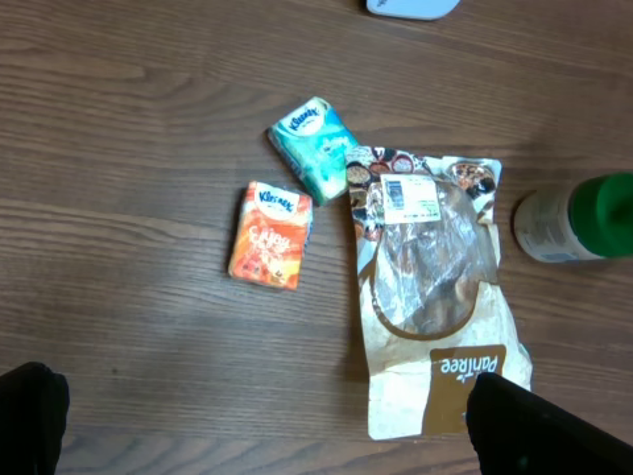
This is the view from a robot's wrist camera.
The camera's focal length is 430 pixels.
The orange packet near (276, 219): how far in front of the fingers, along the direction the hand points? The forward offset of the orange packet near (276, 219) from the gripper's fingertips along the approach axis is 0.223 meters.
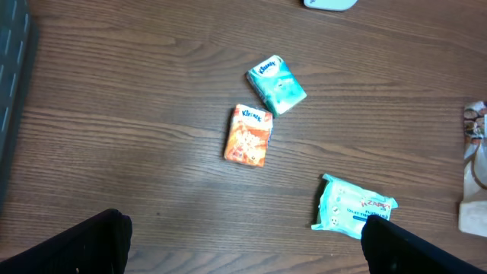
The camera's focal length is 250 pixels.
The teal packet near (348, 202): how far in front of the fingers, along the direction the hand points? The forward offset of the teal packet near (348, 202) from the gripper's fingertips along the approach axis is 0.199 meters.
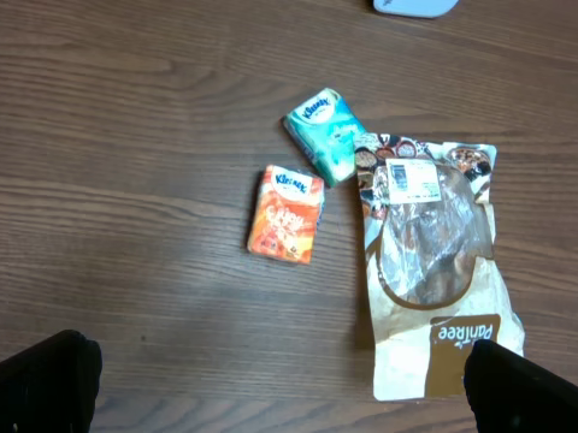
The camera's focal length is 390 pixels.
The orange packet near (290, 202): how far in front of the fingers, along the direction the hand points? The forward offset of the orange packet near (290, 202) from the gripper's fingertips along the approach axis is 0.221 meters.
